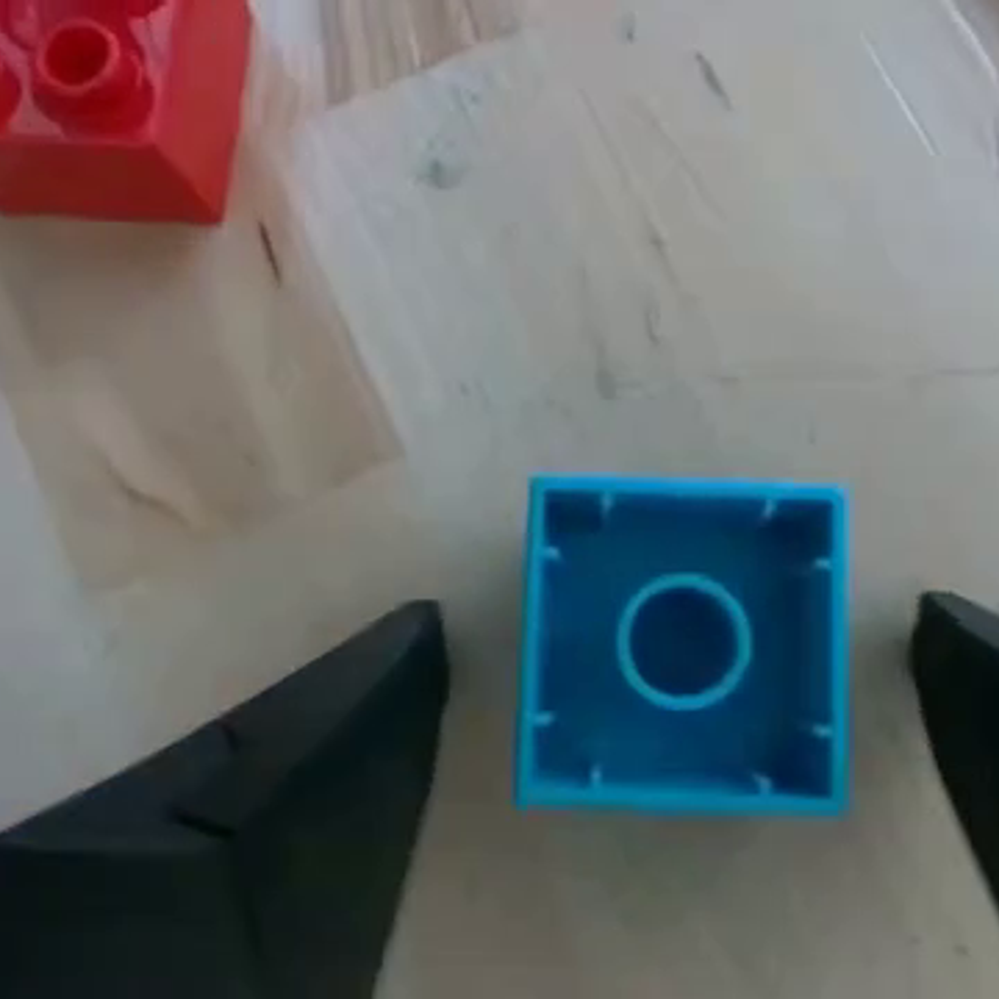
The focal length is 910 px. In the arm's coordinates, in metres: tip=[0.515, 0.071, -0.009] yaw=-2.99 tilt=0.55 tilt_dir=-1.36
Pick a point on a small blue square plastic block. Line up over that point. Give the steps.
Small blue square plastic block: pixel (684, 645)
Spot straight below the gripper: (699, 650)
Offset right in the picture: about -0.002 m
Offset up in the picture: about 0.000 m
Picture right, in the arm's axes = (cos(yaw), sin(yaw)) = (cos(-2.99), sin(-2.99)) = (-0.989, -0.151)
Picture up, in the arm's axes = (-sin(yaw), cos(yaw)) = (0.151, -0.989)
Move = offset right * picture right + offset up * picture up = -0.002 * (-0.989, -0.151) + 0.000 * (0.151, -0.989) = (0.002, 0.000) m
Target = tip + move = (0.515, 0.071) + (0.002, 0.000) = (0.517, 0.071) m
Distance to move = sqrt(0.002^2 + 0.000^2) = 0.002 m
Lined up already (within 0.02 m)? 0.002 < 0.02, so yes
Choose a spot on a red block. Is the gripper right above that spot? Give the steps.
Red block: pixel (67, 104)
Spot straight below the gripper: (699, 650)
Offset right in the picture: about -0.069 m
Offset up in the picture: about 0.059 m
Picture right, in the arm's axes = (cos(yaw), sin(yaw)) = (cos(-2.99), sin(-2.99)) = (-0.989, -0.151)
Picture up, in the arm's axes = (-sin(yaw), cos(yaw)) = (0.151, -0.989)
Move = offset right * picture right + offset up * picture up = -0.069 * (-0.989, -0.151) + 0.059 * (0.151, -0.989) = (0.077, -0.048) m
Target = tip + move = (0.515, 0.071) + (0.077, -0.048) = (0.592, 0.023) m
Distance to move = sqrt(0.077^2 + (-0.048)^2) = 0.091 m
Lined up (within 0.02 m)? 0.091 >= 0.02, so no
